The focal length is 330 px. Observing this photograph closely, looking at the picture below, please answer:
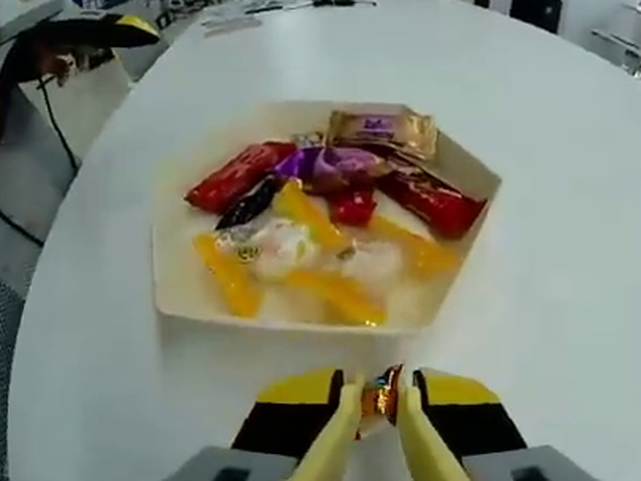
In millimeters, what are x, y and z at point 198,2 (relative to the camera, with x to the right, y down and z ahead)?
(-2620, -4488, 4994)

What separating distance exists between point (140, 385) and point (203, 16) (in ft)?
4.08

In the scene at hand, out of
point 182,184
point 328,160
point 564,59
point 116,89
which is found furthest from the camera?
point 116,89

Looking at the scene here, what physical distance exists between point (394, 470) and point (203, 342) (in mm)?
108

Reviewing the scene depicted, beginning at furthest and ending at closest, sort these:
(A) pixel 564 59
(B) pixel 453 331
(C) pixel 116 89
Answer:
(C) pixel 116 89, (A) pixel 564 59, (B) pixel 453 331

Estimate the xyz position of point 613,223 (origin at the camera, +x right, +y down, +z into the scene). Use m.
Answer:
(0.225, -0.011, 0.187)

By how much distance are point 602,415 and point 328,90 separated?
385 mm

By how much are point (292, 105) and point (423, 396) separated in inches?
9.58

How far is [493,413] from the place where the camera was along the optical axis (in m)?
0.07

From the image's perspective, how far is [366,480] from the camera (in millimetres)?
109

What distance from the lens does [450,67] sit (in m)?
0.41

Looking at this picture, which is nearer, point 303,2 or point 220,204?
point 220,204

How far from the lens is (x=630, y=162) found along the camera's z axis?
24.4 centimetres

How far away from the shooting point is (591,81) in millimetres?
433

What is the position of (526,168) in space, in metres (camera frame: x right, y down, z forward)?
(0.171, -0.061, 0.239)

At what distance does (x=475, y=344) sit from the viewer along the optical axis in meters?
0.14

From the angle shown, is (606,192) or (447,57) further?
(447,57)

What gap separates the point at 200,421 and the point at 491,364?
0.14 meters

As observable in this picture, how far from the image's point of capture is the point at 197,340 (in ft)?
0.52

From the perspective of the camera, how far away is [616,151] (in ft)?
0.85

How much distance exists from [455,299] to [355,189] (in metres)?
0.09

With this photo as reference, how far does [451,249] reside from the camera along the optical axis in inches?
6.62

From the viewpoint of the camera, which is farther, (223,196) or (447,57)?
(447,57)
